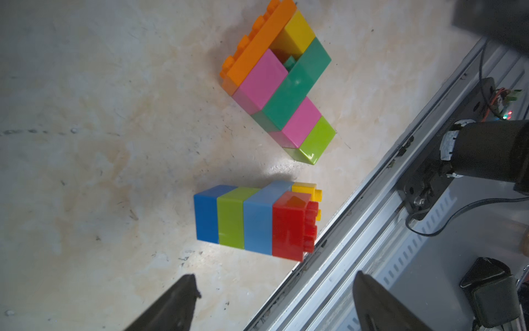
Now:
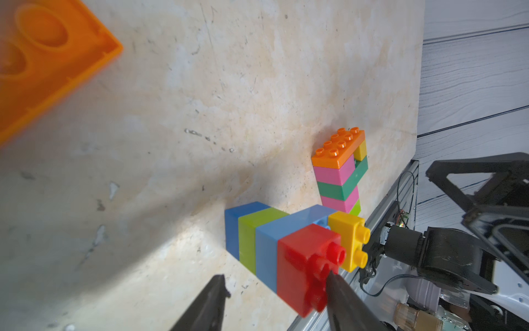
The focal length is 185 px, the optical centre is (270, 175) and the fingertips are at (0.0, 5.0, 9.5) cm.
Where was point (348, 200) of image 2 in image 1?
[290, 127]
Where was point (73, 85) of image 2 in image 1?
out of view
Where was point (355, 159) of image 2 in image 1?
[284, 55]
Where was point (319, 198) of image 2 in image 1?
[268, 136]
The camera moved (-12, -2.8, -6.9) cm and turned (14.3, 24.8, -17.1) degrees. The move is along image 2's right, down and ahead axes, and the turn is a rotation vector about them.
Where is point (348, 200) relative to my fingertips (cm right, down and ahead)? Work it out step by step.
In image 1: (290, 127)
Lens distortion: small
Corrected for the turn = (290, 127) rotated by (-14.3, -24.8, 17.1) degrees = (216, 169)
Shift in x = 216 - 348 = -132 px
Pixels from centre = 216 - 270 = -54 px
Depth = (focal length * move right - pixels from centre * move ahead) / shift = (185 * (-12) - (-54) * (-6.9)) / (-132) = (-2220 - 372.6) / (-132) = -2592.6 / (-132) = 19.6 cm
Right of the camera ~ 8.2 cm
Down from the camera ~ 2.5 cm
Offset = (right, down, depth) - fingertips = (8.2, 2.5, 19.6) - (0.0, 5.0, 9.5) = (8.2, -2.5, 10.1) cm
Between the fingers? no
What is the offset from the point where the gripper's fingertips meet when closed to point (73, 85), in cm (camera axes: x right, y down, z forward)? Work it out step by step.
In image 1: out of view, so can't triangulate
Depth ~ 6.9 cm
Right of the camera ~ -7.4 cm
Down from the camera ~ -3.2 cm
Offset = (right, down, depth) - fingertips = (-7.4, -3.2, 6.9) - (0.0, 5.0, 9.5) = (-7.4, -8.2, -2.6) cm
Between the fingers? no
